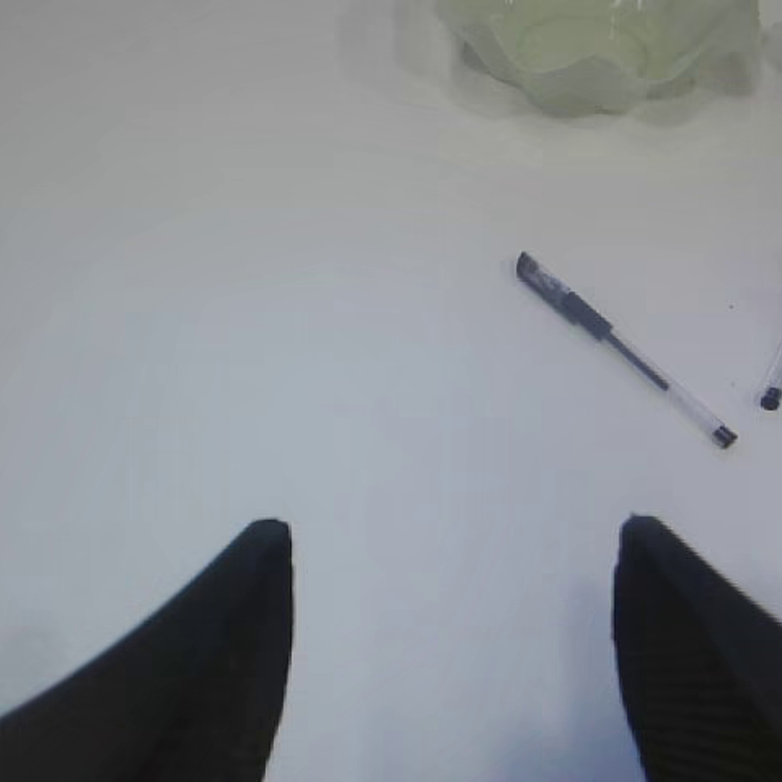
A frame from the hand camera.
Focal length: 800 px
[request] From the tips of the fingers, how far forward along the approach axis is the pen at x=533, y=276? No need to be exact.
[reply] 33 centimeters in the pointing direction.
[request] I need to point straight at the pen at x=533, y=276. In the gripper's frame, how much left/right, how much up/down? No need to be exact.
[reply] The gripper should go 5 centimeters to the right and 4 centimeters down.
